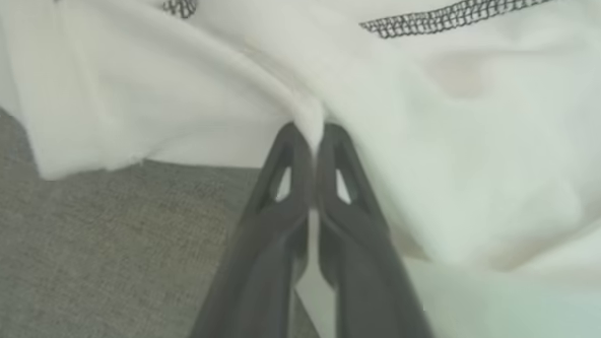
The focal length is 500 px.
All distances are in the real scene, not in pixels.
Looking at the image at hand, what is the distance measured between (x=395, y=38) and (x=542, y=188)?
60 mm

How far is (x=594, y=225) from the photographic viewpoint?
0.461 ft

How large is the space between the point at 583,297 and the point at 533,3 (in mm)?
83

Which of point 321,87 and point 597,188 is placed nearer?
point 321,87

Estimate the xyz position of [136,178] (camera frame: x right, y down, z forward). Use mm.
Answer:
(-52, 3, 160)

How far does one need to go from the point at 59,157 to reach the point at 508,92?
0.134 m

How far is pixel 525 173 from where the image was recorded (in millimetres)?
146

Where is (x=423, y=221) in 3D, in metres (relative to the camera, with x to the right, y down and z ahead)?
(0.033, 0.014, 0.138)

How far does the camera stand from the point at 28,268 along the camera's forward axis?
160 mm

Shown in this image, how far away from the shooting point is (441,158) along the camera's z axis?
0.142 meters

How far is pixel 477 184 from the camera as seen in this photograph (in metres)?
0.144

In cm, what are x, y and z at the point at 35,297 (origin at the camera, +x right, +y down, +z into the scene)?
(-8.2, 4.0, 16.0)

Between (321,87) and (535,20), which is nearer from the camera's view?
(321,87)

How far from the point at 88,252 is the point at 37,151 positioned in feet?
0.115

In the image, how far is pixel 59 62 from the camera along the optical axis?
5.74 inches

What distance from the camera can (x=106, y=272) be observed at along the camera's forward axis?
159 millimetres

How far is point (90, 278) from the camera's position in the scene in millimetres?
160

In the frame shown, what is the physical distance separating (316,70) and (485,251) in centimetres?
6.9

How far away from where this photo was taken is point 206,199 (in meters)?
0.159
